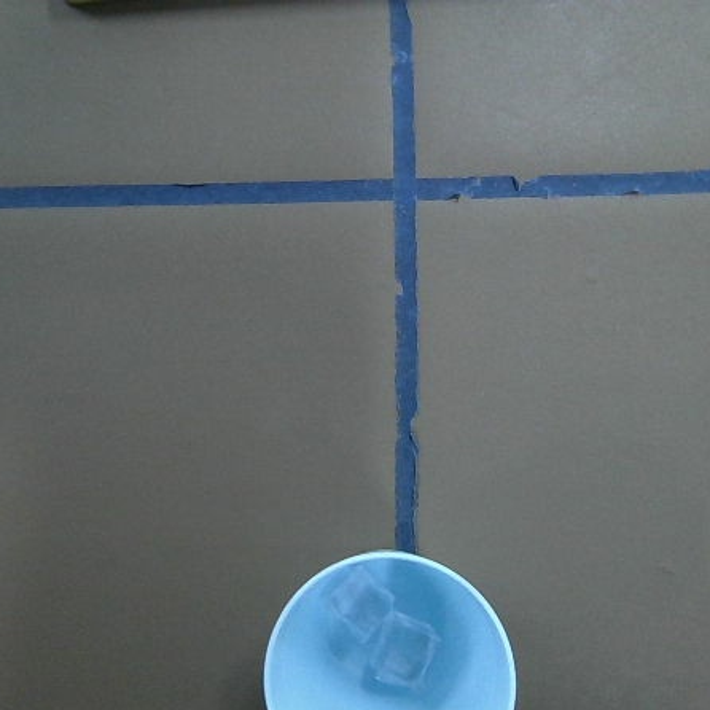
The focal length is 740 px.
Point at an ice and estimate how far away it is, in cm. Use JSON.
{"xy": [360, 600], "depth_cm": 30.1}
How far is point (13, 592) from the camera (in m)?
0.320
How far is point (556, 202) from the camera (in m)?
0.322
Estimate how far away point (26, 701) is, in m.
0.315
